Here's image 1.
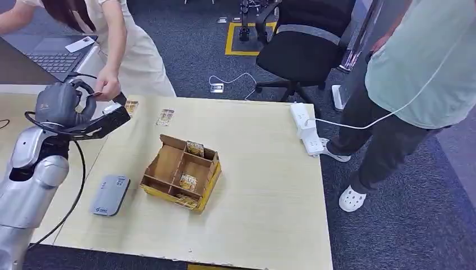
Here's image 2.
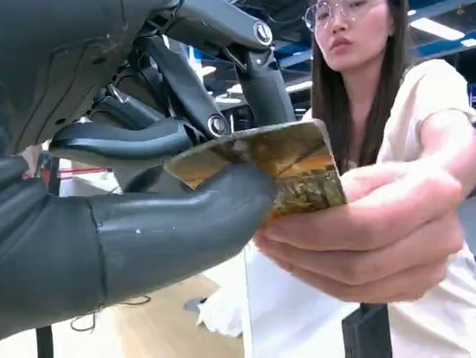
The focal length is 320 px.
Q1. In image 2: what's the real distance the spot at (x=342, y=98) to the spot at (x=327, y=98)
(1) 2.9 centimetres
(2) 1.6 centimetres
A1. 1

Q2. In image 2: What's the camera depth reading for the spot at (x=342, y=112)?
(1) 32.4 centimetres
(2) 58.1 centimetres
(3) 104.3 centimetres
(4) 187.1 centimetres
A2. 2

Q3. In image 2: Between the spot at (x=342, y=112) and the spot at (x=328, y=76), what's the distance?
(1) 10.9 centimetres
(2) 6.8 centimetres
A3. 2

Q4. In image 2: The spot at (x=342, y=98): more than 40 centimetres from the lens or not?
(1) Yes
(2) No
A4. 1

